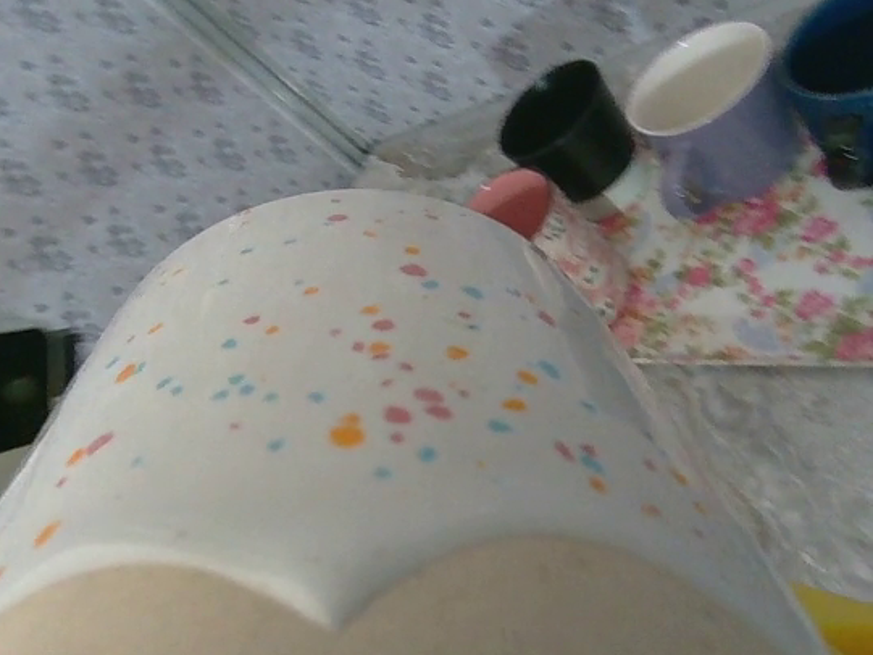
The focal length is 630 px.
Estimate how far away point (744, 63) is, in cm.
39.6
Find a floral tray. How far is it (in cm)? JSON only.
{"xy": [764, 281], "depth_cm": 40.2}
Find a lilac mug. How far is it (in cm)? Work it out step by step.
Pixel: (728, 144)
Edges: (685, 38), (742, 199)
Apparent size = √((742 - 685)² + (199 - 38)²) = 171 px
Actual size ≈ 11.6 cm
Distance from the camera = focal length · actual size / apparent size = 630 · 11.6 / 171 = 42.7 cm
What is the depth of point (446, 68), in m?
0.735
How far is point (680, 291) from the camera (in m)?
0.443
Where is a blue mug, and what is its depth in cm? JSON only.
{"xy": [828, 55], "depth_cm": 37.1}
